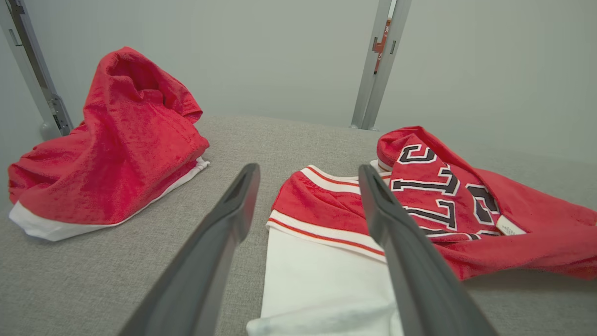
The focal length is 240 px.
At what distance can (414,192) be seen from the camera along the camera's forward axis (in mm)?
219

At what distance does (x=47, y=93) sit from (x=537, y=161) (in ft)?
4.39

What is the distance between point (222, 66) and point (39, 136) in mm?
492

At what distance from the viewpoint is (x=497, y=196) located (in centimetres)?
23.5

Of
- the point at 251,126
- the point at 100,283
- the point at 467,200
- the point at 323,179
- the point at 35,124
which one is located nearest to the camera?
the point at 100,283

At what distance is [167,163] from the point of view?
9.64 inches

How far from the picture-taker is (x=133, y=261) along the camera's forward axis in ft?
0.65

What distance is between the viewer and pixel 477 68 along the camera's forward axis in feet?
2.15

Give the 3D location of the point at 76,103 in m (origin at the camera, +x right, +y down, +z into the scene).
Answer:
(-0.743, -0.214, 0.774)

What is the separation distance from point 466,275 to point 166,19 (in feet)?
2.69

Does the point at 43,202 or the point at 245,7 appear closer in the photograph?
the point at 43,202

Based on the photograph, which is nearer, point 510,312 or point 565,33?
point 510,312

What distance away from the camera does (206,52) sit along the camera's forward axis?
0.67m

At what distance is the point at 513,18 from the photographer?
578 millimetres

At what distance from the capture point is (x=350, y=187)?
0.26 meters

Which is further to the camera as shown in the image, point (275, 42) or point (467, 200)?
point (275, 42)

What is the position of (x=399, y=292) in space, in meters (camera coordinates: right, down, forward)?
(0.028, 0.035, 0.067)

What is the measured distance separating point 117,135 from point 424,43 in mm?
724

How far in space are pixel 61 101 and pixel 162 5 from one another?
0.51 metres

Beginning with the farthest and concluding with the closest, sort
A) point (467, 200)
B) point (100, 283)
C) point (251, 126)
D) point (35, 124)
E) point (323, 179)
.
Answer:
point (35, 124)
point (251, 126)
point (323, 179)
point (467, 200)
point (100, 283)

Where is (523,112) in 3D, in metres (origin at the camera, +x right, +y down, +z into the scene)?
(0.711, -0.174, 0.719)

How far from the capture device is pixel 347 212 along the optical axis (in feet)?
0.76

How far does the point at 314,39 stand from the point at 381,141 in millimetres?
476
